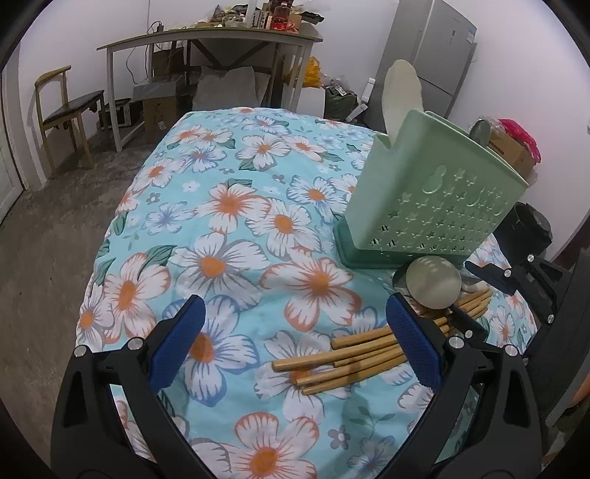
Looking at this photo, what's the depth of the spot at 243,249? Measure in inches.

6.4 in.

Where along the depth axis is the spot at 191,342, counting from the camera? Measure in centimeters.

9.1 cm.

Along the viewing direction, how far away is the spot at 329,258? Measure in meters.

0.193 m.

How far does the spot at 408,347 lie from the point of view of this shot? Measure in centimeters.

8.1 cm.

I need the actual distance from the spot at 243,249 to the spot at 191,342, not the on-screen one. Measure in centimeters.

8.3 cm.

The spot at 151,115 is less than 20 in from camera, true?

No.

